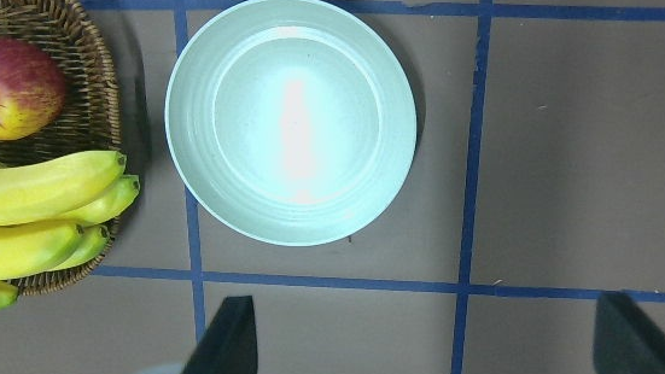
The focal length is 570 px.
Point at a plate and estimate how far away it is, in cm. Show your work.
Position in the image: (292, 121)
Opposite edges: (165, 120), (415, 120)
Apparent span = 415 - 165 = 250 px
Real span ≈ 19.5 cm
Distance from the camera = focal length × real span / apparent span = 570 × 19.5 / 250 = 44.5 cm
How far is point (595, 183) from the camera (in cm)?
46.6
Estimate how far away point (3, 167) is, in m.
0.433
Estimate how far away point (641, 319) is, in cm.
12.6
